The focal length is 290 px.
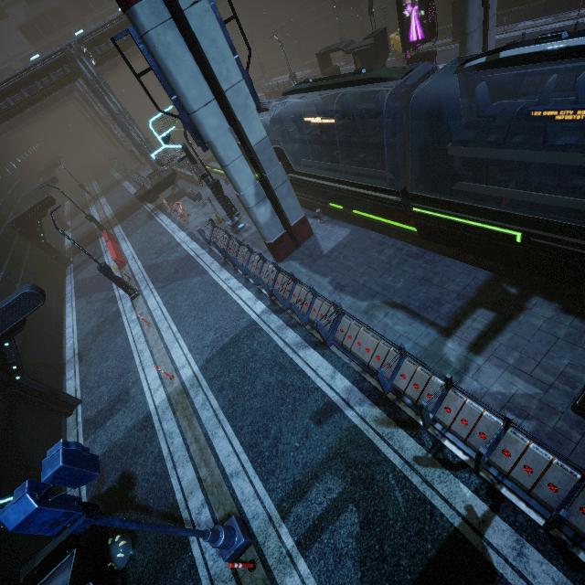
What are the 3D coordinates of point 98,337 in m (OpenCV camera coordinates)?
(-10.41, 2.43, 15.68)

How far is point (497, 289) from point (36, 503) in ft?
34.8

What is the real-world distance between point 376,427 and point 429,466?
54.0 inches

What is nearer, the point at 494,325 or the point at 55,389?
the point at 494,325

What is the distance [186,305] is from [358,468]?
10598 mm

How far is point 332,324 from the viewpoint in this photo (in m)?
9.28

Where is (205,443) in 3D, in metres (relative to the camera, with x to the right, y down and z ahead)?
(-2.68, 4.65, 8.99)

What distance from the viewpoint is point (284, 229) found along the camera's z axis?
12.9 m

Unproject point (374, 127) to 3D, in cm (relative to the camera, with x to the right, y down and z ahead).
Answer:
(307, -620, 1099)

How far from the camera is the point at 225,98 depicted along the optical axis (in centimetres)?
921

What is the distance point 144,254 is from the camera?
66.9ft

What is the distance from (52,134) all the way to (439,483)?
110645mm

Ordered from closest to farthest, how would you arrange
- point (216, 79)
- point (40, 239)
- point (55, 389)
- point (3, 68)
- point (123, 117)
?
1. point (216, 79)
2. point (55, 389)
3. point (40, 239)
4. point (123, 117)
5. point (3, 68)

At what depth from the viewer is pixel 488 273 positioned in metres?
8.88

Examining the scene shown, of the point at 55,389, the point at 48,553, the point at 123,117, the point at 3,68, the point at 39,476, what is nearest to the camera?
the point at 48,553

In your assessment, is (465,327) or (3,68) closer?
(465,327)

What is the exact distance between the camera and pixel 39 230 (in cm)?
2344

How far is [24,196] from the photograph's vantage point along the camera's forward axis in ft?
101

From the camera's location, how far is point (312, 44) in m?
39.2

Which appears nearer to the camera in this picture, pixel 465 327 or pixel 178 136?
pixel 465 327

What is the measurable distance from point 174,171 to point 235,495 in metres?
24.2

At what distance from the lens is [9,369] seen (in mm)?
10656

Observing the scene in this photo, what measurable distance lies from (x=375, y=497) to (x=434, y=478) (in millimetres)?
1353
